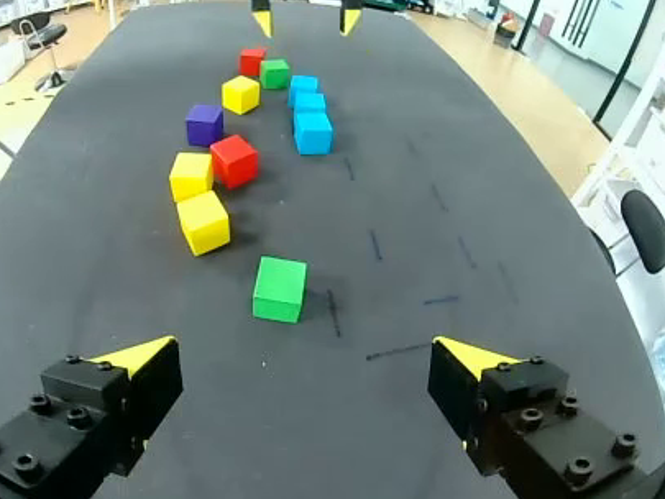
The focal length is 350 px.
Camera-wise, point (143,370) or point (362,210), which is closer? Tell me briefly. Looks like point (143,370).
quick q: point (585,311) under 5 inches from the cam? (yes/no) No.
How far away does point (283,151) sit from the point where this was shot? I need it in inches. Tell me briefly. Roughly 13.0 inches.
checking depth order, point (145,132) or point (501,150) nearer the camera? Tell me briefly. Closer: point (145,132)
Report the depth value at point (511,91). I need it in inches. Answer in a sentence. That's 95.8 inches.
